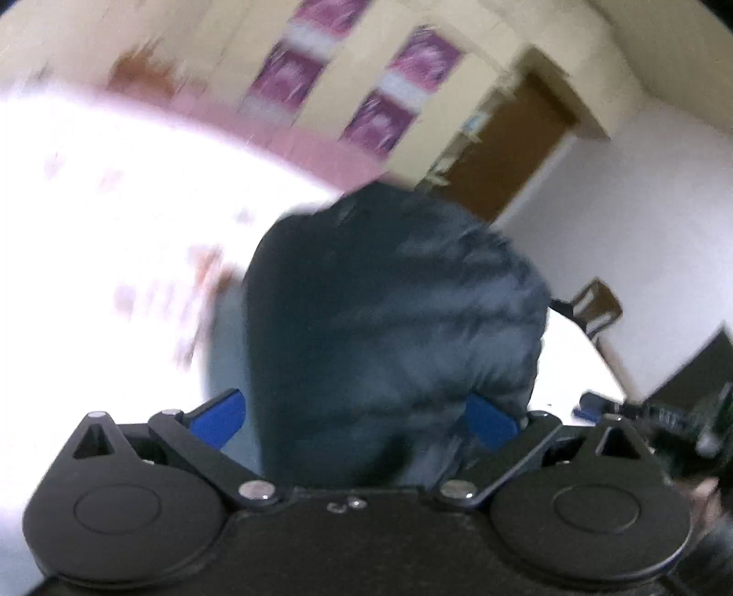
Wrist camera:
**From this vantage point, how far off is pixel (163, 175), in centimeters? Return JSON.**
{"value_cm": 32}

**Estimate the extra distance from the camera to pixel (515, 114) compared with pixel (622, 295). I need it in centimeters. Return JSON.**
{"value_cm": 51}

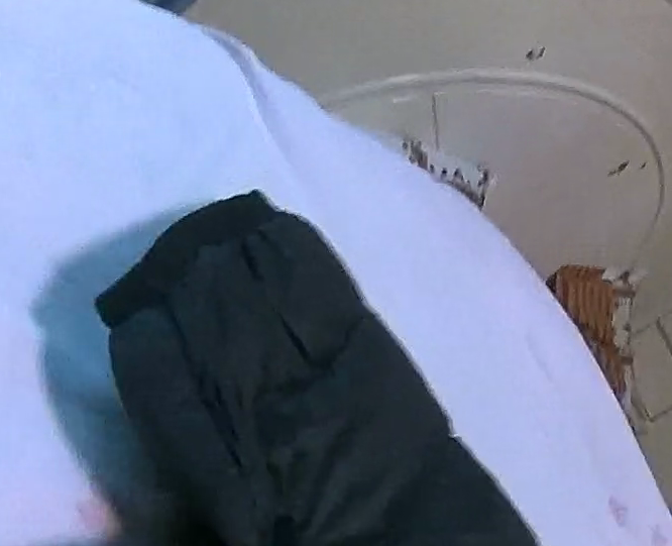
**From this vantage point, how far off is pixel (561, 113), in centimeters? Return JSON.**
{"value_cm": 110}

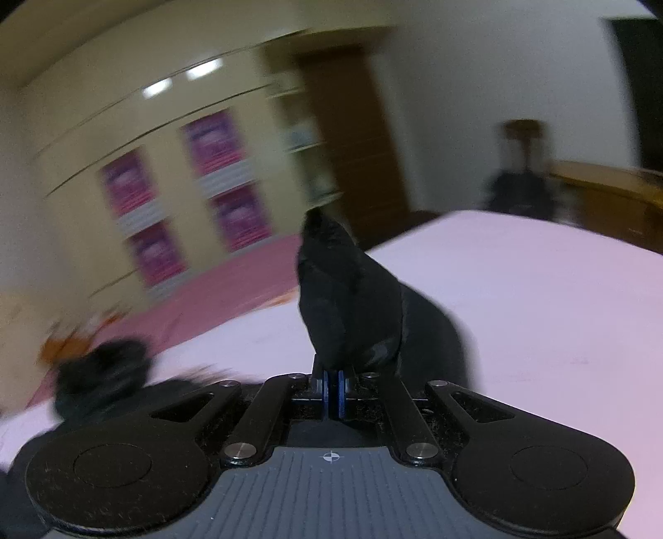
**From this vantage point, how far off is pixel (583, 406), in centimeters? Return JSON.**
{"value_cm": 22}

